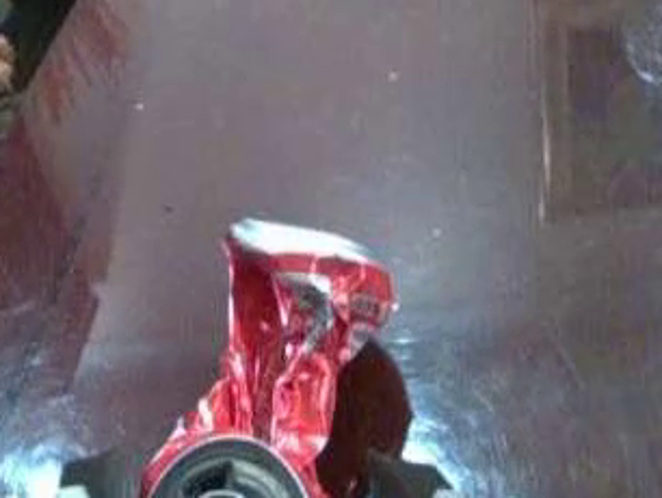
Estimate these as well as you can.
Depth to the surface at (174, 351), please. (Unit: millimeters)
288 millimeters.
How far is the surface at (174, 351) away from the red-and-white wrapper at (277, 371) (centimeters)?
approx 9 centimeters
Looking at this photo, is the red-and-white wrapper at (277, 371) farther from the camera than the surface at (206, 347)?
No.
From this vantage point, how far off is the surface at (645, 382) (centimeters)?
Roughly 24 centimeters.
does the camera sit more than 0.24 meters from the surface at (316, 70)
Yes.
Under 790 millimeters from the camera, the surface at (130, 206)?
Yes.
